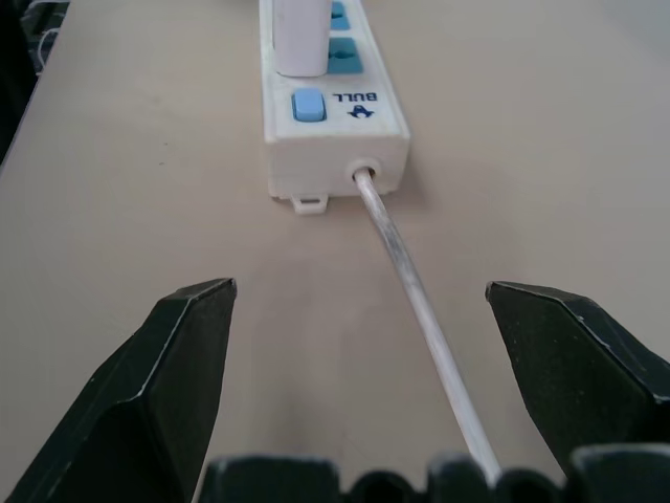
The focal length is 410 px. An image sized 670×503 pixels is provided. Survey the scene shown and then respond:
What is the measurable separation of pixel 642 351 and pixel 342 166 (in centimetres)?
13.5

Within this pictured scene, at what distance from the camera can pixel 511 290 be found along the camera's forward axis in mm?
92

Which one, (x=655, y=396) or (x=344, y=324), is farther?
(x=344, y=324)

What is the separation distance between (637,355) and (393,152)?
132 millimetres

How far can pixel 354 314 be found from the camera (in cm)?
16.0

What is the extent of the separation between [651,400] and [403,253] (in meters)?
0.106

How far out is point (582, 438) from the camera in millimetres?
69

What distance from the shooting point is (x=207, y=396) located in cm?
7.9

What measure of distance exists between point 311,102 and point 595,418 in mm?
150

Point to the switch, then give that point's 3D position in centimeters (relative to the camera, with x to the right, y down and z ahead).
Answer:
(308, 104), at (-0.9, -6.2, 17.3)

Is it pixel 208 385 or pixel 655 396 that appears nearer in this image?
pixel 655 396

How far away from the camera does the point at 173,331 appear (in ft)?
0.220

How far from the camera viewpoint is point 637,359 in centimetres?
6.2

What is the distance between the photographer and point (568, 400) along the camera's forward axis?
0.072m

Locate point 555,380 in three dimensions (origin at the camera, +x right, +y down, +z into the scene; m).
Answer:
(0.042, 0.024, 0.076)

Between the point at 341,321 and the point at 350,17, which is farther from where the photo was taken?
the point at 350,17

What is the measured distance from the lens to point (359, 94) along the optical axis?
18.7 centimetres

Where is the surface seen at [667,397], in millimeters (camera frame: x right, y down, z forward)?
(46, 20, 56)
